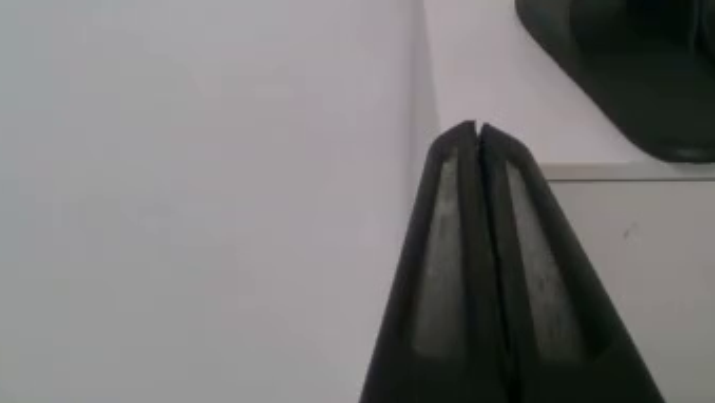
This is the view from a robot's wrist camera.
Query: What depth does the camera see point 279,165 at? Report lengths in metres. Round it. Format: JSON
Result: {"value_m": 0.62}
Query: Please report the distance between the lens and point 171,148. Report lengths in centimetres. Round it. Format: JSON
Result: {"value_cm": 61}
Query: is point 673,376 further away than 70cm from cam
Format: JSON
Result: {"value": false}
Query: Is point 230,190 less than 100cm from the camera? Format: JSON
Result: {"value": true}
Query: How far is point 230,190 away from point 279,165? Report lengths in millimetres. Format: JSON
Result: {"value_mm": 54}
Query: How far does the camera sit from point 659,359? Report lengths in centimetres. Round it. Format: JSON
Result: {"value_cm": 38}
